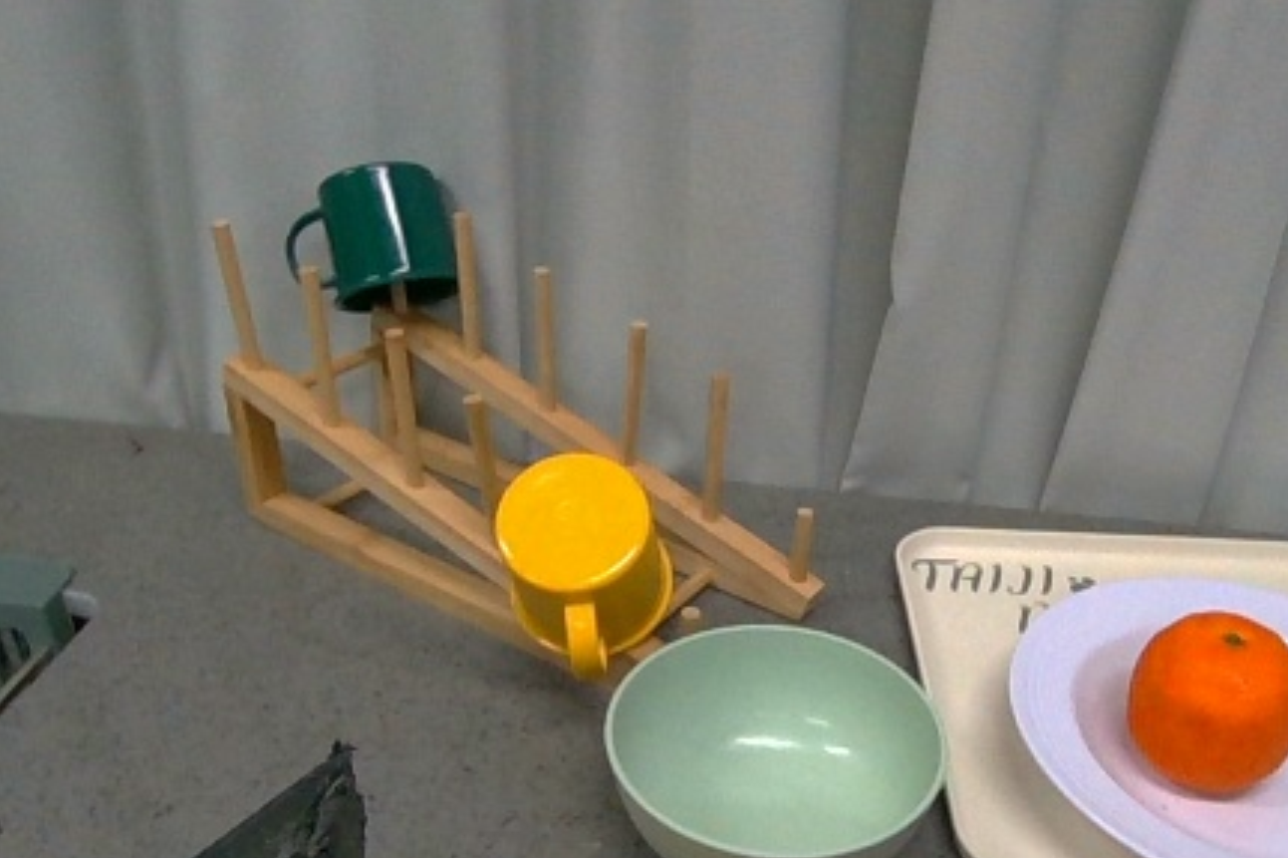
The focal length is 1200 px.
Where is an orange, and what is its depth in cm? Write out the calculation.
Position in the image: (1214, 692)
Edge pixels: (1183, 783), (1248, 620)
Size in the image = √((1248 − 1183)² + (783 − 620)²) = 175 px
Real size ≈ 7.6 cm
Depth = focal length × real size / size in the image = 1200 × 7.6 / 175 = 52.1 cm
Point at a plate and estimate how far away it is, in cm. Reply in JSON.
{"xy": [1268, 847], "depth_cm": 51.2}
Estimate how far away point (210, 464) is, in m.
0.748
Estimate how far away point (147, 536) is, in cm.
67.4
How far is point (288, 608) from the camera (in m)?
0.622
